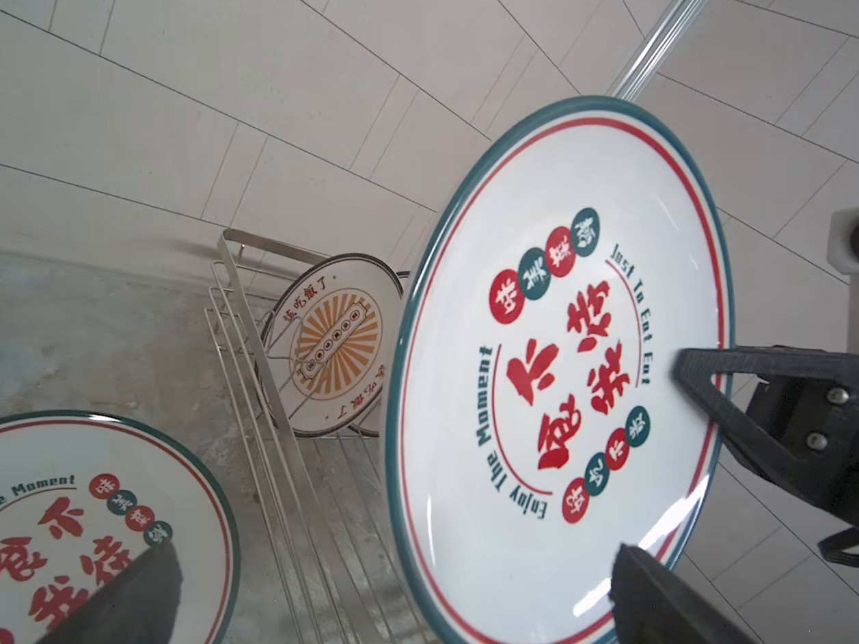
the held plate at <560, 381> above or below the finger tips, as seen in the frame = above
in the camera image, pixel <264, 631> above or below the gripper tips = below
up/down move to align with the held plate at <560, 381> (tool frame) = down by 2.2 centimetres
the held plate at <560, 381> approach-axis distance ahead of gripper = 9.3 centimetres
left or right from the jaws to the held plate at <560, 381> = right
